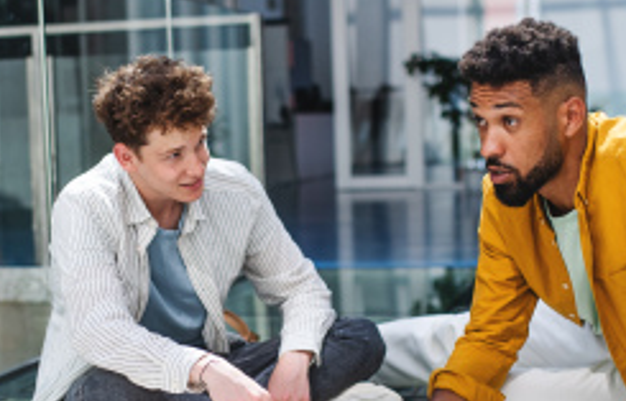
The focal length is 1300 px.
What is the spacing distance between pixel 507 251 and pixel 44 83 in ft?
11.1

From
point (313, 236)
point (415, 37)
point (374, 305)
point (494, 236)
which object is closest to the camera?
point (494, 236)

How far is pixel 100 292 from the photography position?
3182 millimetres

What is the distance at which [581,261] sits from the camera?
3.07 meters

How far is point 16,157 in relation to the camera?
601 cm

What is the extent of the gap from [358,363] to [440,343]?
24.4 inches

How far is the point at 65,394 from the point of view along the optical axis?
3.43 meters

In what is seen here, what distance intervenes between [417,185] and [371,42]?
1581 millimetres

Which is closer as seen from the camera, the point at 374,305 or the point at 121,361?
the point at 121,361

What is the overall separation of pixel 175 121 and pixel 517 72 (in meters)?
0.86

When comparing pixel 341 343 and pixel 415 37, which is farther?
pixel 415 37

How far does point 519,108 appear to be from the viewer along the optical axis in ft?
9.20

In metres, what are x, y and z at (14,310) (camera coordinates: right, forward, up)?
(-1.42, 6.12, -0.52)

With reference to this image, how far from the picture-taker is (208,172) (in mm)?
3584

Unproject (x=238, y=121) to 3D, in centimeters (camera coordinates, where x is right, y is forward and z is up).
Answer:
(-39, 687, 41)

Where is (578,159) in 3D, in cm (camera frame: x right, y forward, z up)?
(59, 294, 9)

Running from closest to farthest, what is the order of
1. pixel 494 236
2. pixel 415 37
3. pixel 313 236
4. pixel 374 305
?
pixel 494 236 → pixel 374 305 → pixel 313 236 → pixel 415 37

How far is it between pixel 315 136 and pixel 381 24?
5.58ft

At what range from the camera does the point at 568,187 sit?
2.97 m

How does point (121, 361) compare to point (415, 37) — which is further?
point (415, 37)

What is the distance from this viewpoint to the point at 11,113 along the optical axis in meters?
6.05

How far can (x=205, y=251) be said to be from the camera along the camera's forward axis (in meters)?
3.50

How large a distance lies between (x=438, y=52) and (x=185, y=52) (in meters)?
7.15
